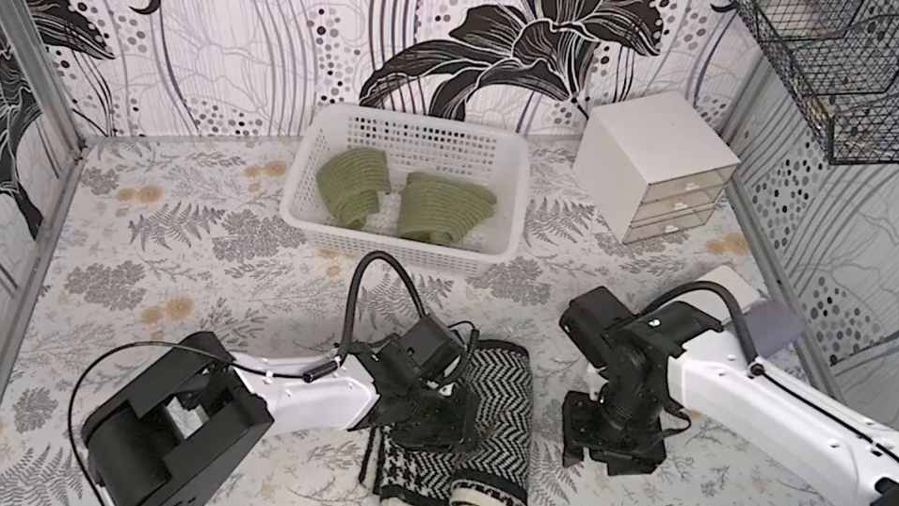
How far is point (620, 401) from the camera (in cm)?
68.3
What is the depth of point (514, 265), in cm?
106.0
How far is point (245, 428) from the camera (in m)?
0.479
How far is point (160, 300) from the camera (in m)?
1.031
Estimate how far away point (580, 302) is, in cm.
70.7
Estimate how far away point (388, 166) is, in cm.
114.1
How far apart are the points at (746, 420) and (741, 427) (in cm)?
1.2
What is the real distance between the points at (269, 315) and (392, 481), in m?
0.317
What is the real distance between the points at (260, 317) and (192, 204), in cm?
25.4
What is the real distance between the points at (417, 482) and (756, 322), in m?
0.533
